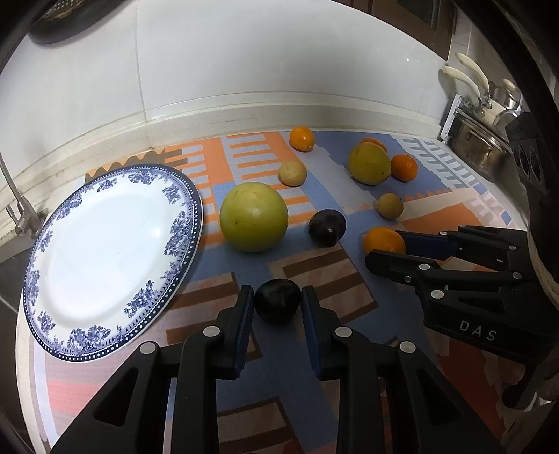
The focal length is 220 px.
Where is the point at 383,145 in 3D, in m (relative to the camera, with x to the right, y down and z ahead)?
(0.146, -0.127, 0.252)

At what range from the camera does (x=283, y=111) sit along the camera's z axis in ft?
0.98

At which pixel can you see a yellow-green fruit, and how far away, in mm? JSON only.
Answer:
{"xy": [369, 163], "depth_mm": 203}

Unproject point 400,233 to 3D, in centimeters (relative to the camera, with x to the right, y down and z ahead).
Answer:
(10.0, -0.3, 15.4)

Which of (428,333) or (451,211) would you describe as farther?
(451,211)

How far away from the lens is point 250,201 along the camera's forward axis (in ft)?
0.44

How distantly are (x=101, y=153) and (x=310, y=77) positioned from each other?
350mm

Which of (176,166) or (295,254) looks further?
(176,166)

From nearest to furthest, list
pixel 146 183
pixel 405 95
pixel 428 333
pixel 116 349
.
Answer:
pixel 116 349, pixel 428 333, pixel 146 183, pixel 405 95

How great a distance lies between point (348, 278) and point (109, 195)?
257mm

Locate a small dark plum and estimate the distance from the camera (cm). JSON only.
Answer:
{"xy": [277, 305], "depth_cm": 11.5}

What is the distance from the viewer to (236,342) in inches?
2.98

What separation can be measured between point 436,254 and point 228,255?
0.16 meters

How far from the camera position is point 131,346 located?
0.10 meters

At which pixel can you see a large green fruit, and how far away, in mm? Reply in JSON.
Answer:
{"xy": [253, 216], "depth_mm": 135}

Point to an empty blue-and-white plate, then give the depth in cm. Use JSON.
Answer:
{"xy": [105, 251], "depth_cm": 14.3}

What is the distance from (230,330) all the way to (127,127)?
31.7 cm

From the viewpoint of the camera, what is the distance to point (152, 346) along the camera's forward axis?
6.5cm

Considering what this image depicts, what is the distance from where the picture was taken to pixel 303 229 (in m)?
0.18

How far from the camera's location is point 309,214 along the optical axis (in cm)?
19.0

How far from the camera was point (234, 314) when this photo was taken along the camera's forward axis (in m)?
0.09
